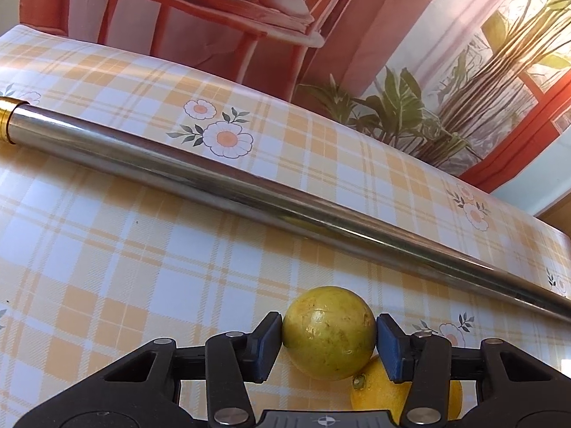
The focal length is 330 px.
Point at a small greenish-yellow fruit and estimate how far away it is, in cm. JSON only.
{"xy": [328, 332], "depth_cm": 12.8}
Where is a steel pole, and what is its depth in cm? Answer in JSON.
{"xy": [245, 192], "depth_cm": 18.4}
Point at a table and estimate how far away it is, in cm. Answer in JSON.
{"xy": [114, 262], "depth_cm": 14.9}
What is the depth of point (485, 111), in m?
0.54
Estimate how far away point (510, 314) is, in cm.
28.0
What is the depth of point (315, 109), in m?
0.60
